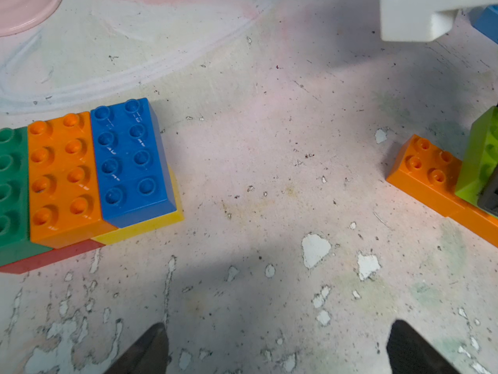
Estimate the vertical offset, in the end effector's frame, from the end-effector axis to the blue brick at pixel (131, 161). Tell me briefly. Go 3.0 cm up.
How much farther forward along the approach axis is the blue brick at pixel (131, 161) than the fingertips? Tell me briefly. Still 6.8 cm.
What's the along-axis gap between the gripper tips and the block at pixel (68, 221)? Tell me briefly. 4.3 cm.
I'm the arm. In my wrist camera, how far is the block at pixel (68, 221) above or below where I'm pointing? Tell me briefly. Go 1.1 cm up.
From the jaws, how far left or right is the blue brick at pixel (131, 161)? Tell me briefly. 7.9 cm to the left, more or less.
